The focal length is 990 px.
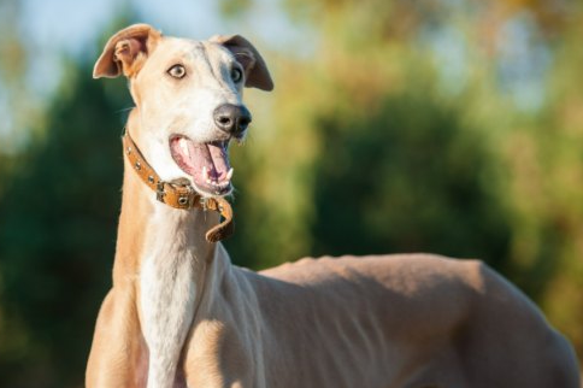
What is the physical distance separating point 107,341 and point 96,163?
38.8 feet

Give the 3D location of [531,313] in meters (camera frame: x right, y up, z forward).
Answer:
(1.24, -0.62, 5.14)

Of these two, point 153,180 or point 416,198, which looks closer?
point 153,180

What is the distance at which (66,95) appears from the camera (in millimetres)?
15910

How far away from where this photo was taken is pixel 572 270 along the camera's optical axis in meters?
19.3

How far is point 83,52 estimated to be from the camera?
1596cm

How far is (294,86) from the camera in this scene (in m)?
23.5

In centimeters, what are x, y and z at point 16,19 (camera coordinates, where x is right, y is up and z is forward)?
(-997, 631, 3569)

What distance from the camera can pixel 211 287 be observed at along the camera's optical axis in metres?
3.98

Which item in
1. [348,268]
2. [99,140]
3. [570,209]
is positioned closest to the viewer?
[348,268]

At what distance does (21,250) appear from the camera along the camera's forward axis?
15.6m

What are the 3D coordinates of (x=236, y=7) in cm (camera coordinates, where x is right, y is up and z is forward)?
(-174, 591, 3151)

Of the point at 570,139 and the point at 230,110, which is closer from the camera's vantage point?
the point at 230,110

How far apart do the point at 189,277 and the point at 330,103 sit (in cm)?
1462

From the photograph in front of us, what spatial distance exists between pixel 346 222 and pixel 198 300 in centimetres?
1338

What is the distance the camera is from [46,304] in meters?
15.8

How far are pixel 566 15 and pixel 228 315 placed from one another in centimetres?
3047

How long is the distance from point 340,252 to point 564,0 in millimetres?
19124

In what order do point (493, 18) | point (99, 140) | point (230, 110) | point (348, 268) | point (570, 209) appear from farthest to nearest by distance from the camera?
point (493, 18), point (570, 209), point (99, 140), point (348, 268), point (230, 110)

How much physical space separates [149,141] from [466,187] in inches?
563

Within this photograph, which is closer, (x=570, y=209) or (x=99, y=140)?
(x=99, y=140)

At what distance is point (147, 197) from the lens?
3.95 m

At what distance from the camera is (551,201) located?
64.9ft
